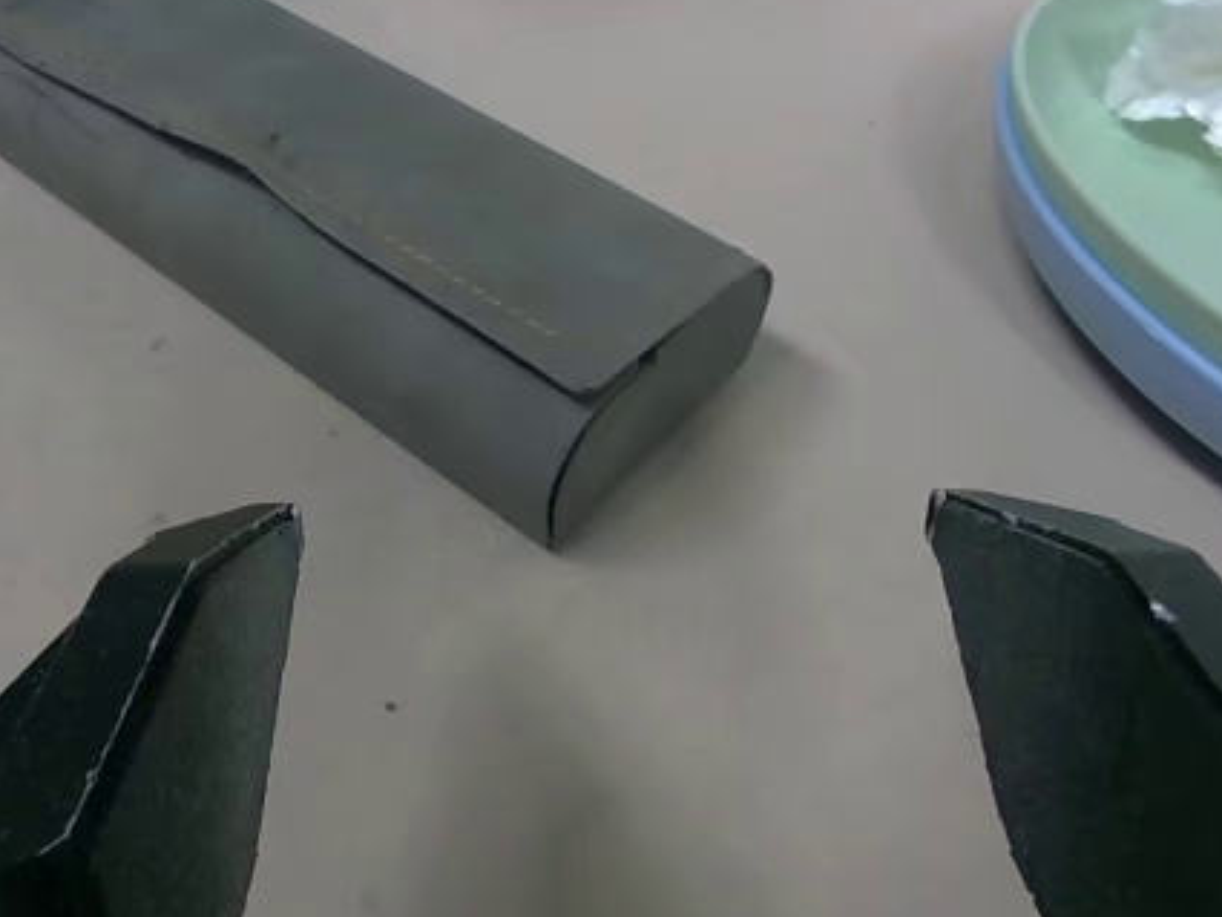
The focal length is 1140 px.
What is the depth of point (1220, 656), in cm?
6.7
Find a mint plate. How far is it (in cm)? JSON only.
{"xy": [1220, 248], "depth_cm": 22.1}
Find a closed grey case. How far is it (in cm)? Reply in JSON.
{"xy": [343, 205], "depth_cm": 17.1}
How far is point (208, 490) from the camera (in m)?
0.17
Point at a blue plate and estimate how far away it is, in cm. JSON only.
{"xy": [1148, 332], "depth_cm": 17.3}
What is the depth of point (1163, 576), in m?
0.07
